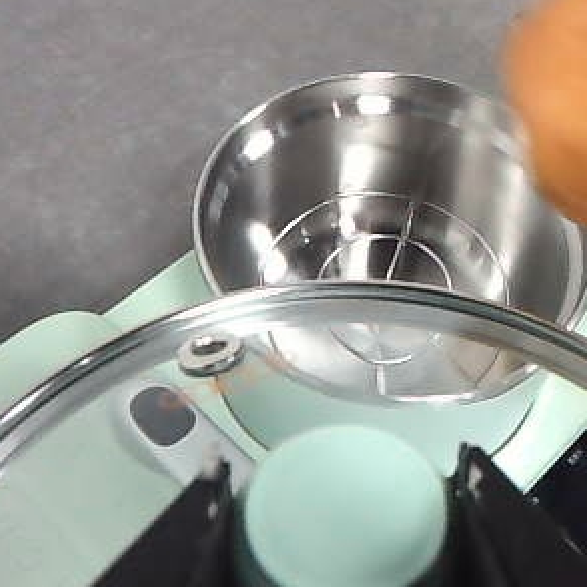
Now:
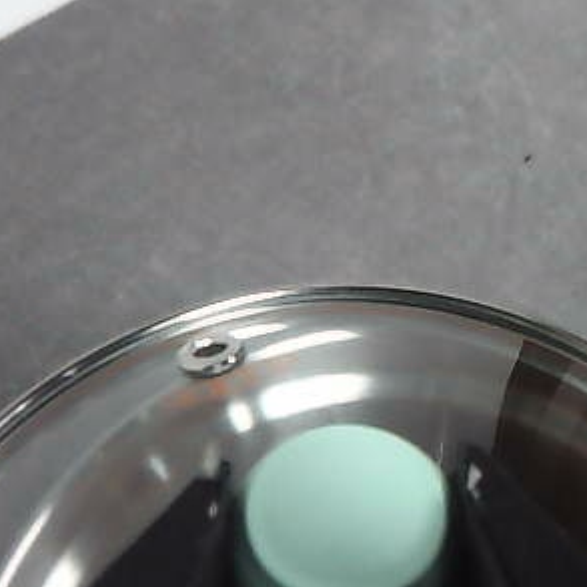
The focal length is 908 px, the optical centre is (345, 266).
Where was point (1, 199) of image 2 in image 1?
[141, 8]
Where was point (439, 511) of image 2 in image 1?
moved
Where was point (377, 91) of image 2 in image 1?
out of view
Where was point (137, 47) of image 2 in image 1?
out of view
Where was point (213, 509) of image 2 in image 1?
on the gripper
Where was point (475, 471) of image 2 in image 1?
on the gripper
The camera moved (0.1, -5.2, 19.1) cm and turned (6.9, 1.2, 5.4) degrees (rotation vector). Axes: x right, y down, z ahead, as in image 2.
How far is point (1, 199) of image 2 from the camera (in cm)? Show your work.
In image 1: (141, 8)
Lens distortion: small
With the camera's turn undone = (141, 8) rotated by (-6.9, -1.2, -5.4) degrees = (108, 142)
Parallax in x = 108 − 1 = 107 px
Pixels from centre = 108 − 345 = -237 px
Depth = (focal length × move right − pixels from centre × move ahead) ÷ parallax = (908 × 0.1 − (-237) × 19.1) ÷ 107 = (90.8 − (-4526.7)) ÷ 107 = 4617.5 ÷ 107 = 43.2 cm
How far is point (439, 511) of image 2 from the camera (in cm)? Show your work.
In image 1: it moved, so can't triangulate
Depth by eye ≈ 11.0 cm
